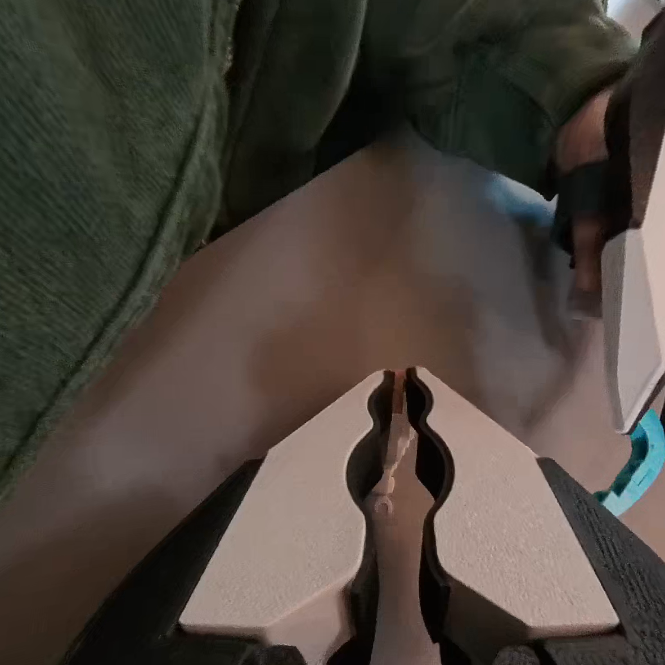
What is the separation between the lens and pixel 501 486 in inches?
3.16

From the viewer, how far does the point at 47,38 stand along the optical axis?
8.5 centimetres

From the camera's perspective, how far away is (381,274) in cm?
20.4

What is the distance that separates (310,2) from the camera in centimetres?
16.7

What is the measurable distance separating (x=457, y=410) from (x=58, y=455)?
11.4 centimetres

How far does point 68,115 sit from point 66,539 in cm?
10.2

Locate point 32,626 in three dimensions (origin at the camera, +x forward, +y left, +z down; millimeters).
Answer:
(114, 73, 74)

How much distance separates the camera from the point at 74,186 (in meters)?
0.092

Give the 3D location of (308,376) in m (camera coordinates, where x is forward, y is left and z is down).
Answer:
(0.169, 0.007, 0.018)

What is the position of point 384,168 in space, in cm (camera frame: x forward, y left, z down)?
(24.1, -3.0, -7.7)

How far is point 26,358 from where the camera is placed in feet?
0.302

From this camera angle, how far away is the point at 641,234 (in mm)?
133

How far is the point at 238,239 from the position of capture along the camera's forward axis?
0.196m

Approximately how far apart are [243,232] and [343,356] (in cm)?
6.4

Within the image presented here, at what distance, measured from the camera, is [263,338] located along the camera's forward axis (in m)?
0.174

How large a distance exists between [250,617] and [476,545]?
3.7 centimetres
